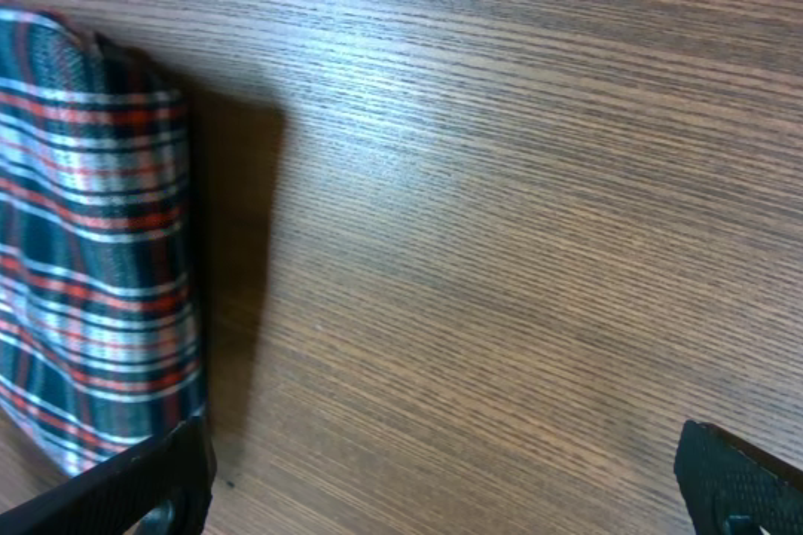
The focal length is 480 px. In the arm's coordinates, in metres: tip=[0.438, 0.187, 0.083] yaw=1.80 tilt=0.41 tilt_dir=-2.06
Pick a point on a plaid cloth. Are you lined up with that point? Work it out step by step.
Plaid cloth: pixel (92, 336)
Spot straight below the gripper: (534, 321)
Gap right in the picture ≈ -0.173 m
Gap up in the picture ≈ -0.012 m
Picture right, in the arm's axes = (cos(yaw), sin(yaw)) = (cos(1.80), sin(1.80)) = (-0.227, 0.974)
Picture up, in the arm's axes = (-sin(yaw), cos(yaw)) = (-0.974, -0.227)
Move = gap right × picture right + gap up × picture up = -0.173 × (-0.227, 0.974) + (-0.012) × (-0.974, -0.227) = (0.051, -0.166) m
New position = tip + move = (0.438, 0.187) + (0.051, -0.166) = (0.489, 0.021) m
Length of the move = √(0.051² + (-0.166)²) = 0.174 m
Lined up (within 0.02 m)? 0.174 ≥ 0.02, so no
